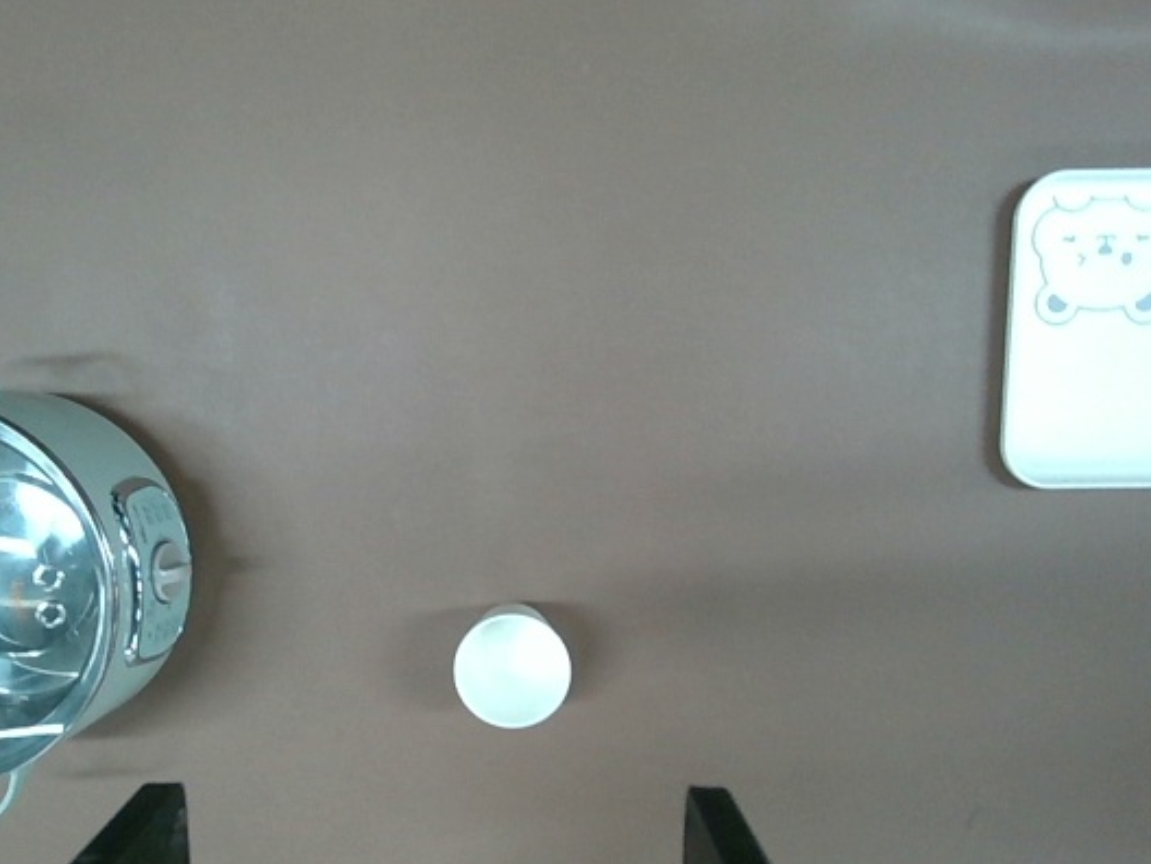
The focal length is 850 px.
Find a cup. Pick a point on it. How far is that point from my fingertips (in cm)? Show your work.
Where the fingertips would meet: at (435, 833), depth ≈ 16.4 cm
Cup: at (513, 666), depth ≈ 54.8 cm
Forward = object depth - fingertip depth = 54.8 - 16.4 = 38.4 cm
Right of the fingertips ≈ 2.6 cm
Down from the fingertips ≈ 3.7 cm
Straight-line distance = √(forward² + right² + down²) = √(38.4² + 2.6² + 3.7²) = 38.7 cm
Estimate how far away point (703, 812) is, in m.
0.139
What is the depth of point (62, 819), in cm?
66.5
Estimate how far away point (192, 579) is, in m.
0.640
